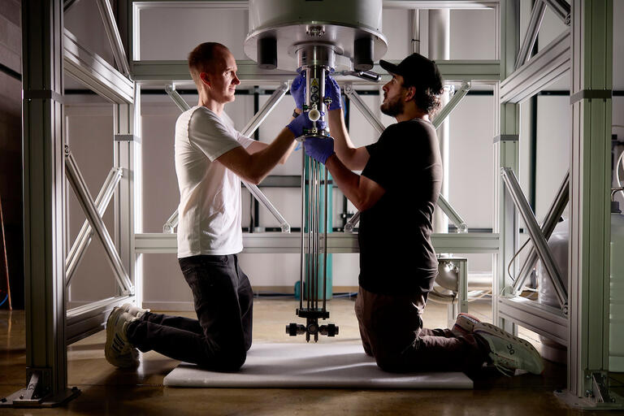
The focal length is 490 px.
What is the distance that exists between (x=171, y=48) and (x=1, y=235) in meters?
2.66

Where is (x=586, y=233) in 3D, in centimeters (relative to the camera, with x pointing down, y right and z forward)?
(11, 115, 204)

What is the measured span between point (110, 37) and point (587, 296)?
292 centimetres

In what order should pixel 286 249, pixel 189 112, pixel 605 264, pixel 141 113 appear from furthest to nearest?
1. pixel 141 113
2. pixel 286 249
3. pixel 189 112
4. pixel 605 264

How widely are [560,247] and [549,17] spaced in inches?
161

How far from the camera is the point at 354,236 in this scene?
3080 mm

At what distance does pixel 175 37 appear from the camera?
5414 mm

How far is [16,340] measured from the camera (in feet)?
11.1

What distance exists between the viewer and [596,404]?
200cm

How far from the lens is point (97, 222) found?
2785 millimetres

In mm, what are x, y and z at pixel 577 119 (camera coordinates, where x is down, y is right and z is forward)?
(-379, 1130, 2076)

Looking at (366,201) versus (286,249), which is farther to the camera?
(286,249)

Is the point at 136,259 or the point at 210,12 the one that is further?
the point at 210,12

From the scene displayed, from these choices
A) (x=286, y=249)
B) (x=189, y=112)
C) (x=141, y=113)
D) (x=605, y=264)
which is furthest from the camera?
(x=141, y=113)

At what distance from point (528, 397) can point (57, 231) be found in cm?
219

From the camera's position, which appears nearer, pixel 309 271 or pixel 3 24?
pixel 309 271

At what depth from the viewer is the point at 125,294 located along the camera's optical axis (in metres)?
3.11

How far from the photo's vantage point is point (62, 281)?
2.15 m

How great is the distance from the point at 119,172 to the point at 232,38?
3.00 metres

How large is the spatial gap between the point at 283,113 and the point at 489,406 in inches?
166

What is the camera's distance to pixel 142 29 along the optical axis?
17.5 ft

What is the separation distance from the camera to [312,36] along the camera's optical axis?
218 centimetres

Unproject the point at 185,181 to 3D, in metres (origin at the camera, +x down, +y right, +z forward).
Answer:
(-0.13, -0.64, 2.47)
